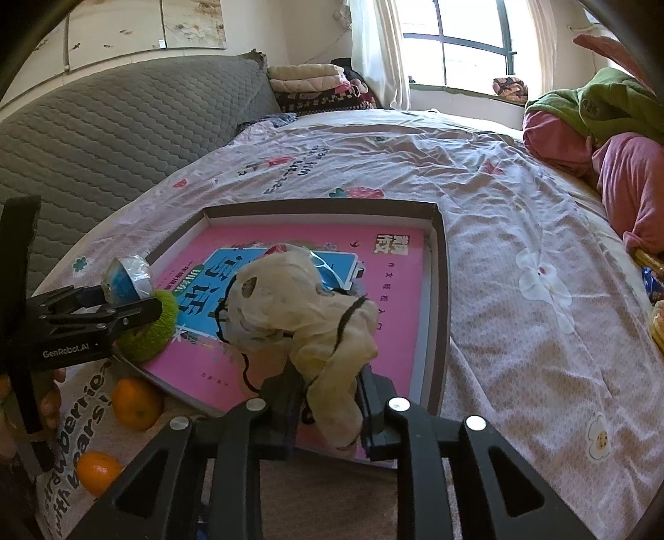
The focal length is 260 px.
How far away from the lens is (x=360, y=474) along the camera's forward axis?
10.0cm

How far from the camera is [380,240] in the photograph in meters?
0.235

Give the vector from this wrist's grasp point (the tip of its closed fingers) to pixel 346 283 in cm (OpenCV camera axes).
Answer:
(1.2, -4.2, 7.2)

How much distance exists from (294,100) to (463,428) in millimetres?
1938

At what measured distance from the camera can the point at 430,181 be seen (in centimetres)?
34.6

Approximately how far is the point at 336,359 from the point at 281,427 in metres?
0.030

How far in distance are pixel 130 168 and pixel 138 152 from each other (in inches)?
2.93

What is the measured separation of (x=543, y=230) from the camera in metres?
0.226

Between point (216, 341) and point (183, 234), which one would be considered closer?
point (216, 341)

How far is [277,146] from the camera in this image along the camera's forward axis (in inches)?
23.89

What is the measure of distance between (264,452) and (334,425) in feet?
0.089

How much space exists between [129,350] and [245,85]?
5.136 ft

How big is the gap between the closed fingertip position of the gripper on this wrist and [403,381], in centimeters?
4.2

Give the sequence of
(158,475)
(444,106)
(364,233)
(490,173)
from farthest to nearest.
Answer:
(444,106)
(490,173)
(364,233)
(158,475)

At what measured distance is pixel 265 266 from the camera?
109 mm

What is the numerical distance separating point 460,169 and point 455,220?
189 millimetres

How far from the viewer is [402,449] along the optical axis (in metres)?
0.060

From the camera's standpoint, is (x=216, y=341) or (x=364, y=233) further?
(x=364, y=233)

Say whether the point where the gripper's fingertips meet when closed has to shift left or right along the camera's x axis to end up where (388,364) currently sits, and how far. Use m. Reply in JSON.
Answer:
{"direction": "right", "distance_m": 0.033}

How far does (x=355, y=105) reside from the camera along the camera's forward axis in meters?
1.412

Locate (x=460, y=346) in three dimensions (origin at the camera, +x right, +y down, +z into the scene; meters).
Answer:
(0.086, 0.036, 0.149)

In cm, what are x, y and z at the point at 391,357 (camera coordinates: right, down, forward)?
(3.6, 3.9, 14.5)

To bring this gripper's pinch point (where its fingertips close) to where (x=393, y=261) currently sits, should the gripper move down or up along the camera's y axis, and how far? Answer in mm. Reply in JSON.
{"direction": "up", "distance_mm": 62}

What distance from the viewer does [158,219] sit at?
380 millimetres

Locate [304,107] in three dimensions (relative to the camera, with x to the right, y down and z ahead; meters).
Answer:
(-0.178, -1.282, 1.442)

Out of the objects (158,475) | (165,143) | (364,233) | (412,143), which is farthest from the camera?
(165,143)

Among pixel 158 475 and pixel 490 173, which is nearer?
pixel 158 475
